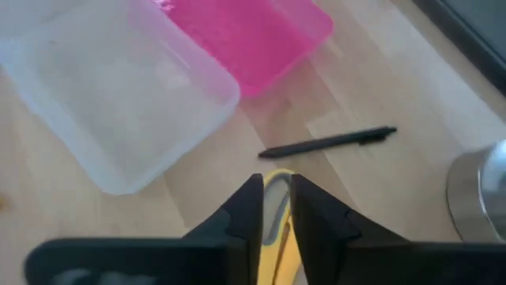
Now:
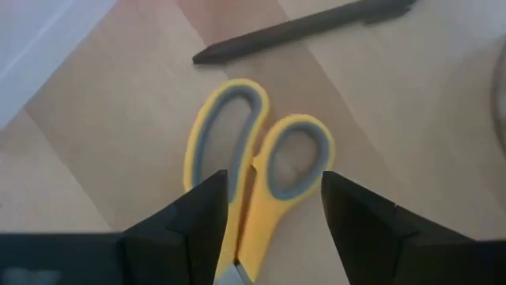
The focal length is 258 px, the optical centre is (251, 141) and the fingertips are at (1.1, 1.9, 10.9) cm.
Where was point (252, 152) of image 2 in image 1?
[288, 213]
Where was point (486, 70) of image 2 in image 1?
[441, 179]
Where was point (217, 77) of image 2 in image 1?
[270, 166]
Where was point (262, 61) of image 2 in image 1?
[297, 159]
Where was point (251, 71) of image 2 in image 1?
[291, 164]
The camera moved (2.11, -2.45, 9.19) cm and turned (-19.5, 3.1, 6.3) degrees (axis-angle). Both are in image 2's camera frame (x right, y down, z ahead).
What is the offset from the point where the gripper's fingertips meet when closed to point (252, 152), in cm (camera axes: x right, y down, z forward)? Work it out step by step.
Same point in image 1: (288, 213)
Lens distortion: small
Without the rotation = (288, 213) rotated by (19.5, -3.1, -6.3) degrees = (275, 120)
Shift in y = 120 - 152 = -32 px
Pixels from centre = 120 - 141 = -21 px
Depth = (focal length * move down - pixels from centre * move ahead) / shift = (258 * (-2.45) - (-21) * 9.19) / (-32) = (-632.1 - (-192.99)) / (-32) = -439.11 / (-32) = 13.7 cm
Right of the camera = (x - centre x) * depth / focal length = (252 - 251) * 13.7 / 258 = 0.1 cm
Down from the camera = (y - centre y) * depth / focal length = (152 - 141) * 13.7 / 258 = 0.6 cm
From the fingertips = (right, down, depth) - fingertips = (0.1, 0.6, 13.7) - (1.1, 1.9, 10.9) = (-1.0, -1.3, 2.8) cm
Between the fingers? no
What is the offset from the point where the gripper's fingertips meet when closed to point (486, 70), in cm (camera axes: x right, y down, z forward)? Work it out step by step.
Same point in image 1: (441, 179)
Lens distortion: small
Without the rotation = (441, 179) rotated by (19.5, -3.1, -6.3) degrees = (422, 70)
Shift in x = 422 - 486 = -64 px
Pixels from centre = 422 - 251 = 171 px
Depth = (focal length * move right - pixels from centre * move ahead) / shift = (258 * 2.11 - 171 * 9.19) / (-64) = (544.38 - 1571.49) / (-64) = -1027.11 / (-64) = 16.0 cm
Right of the camera ~ 14.7 cm
Down from the camera ~ -4.5 cm
From the fingertips = (right, down, depth) - fingertips = (14.7, -4.5, 16.0) - (1.1, 1.9, 10.9) = (13.6, -6.4, 5.1) cm
Between the fingers? no
